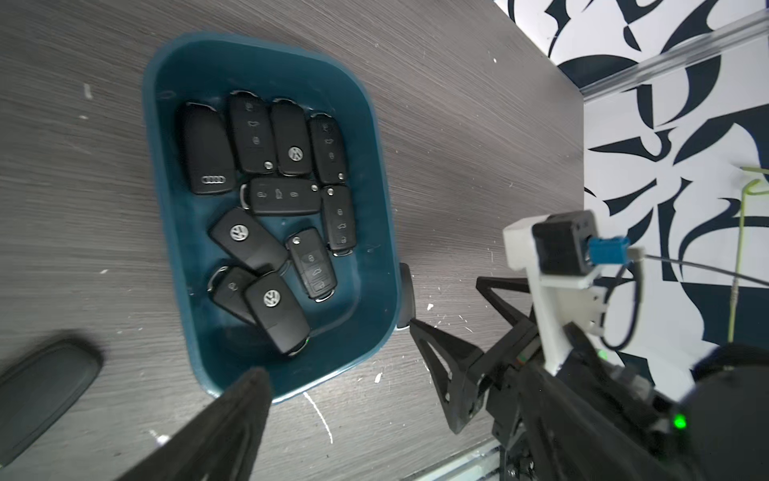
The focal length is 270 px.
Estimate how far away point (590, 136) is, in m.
0.738
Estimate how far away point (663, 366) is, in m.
0.594
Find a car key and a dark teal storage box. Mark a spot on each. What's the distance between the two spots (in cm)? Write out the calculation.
Car key: pixel (206, 152), depth: about 20.7 cm
Dark teal storage box: pixel (204, 65), depth: about 19.4 cm
Difference across the image: about 5.6 cm
Depth difference = 20.7 - 19.4 = 1.3 cm
Total distance = sqrt(difference across the image^2 + depth difference^2) = sqrt(5.6^2 + 1.3^2) = 5.7 cm
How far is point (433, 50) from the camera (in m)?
0.399
